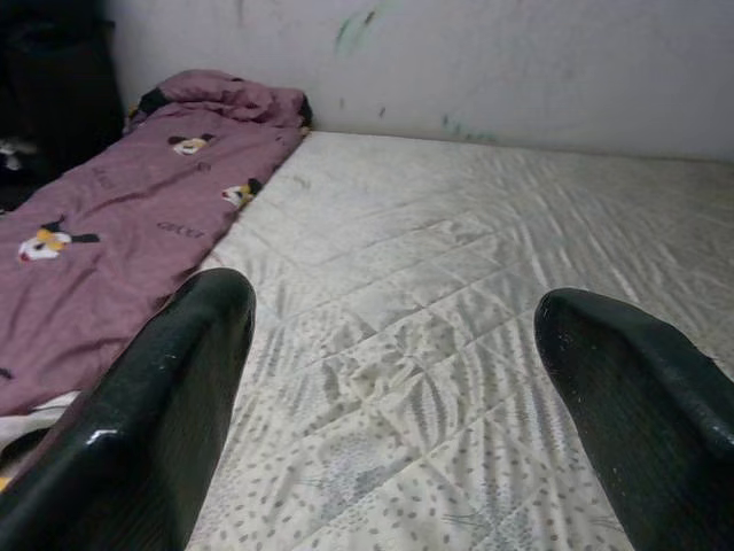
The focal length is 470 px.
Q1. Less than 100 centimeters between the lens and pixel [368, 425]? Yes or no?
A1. yes

